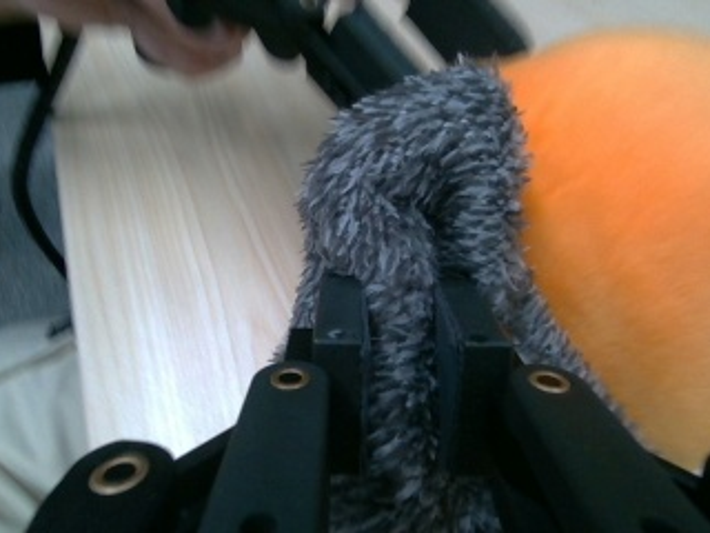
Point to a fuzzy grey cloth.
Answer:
(418, 209)

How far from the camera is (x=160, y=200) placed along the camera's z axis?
22.7 cm

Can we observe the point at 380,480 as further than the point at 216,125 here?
No

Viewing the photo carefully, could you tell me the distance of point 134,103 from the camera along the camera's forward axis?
267mm

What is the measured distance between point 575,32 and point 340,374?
0.304 m

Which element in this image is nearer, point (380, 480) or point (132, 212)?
point (380, 480)

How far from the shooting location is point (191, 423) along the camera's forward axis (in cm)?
16.8

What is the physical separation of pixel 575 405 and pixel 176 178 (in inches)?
8.53

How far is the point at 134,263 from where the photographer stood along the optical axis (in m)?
0.207

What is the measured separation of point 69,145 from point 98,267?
8.6 cm

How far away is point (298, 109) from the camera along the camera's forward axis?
26.0 centimetres

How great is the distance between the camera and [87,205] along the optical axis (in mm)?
226

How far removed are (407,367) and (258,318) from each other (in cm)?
12.2

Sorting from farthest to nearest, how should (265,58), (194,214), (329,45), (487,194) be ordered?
1. (265,58)
2. (194,214)
3. (329,45)
4. (487,194)

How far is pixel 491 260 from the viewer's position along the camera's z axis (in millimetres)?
87

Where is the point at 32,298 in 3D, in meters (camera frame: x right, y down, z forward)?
(-0.679, 0.068, 0.993)

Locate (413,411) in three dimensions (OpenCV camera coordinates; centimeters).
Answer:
(0.9, 2.3, 7.7)

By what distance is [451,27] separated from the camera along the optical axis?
147 millimetres
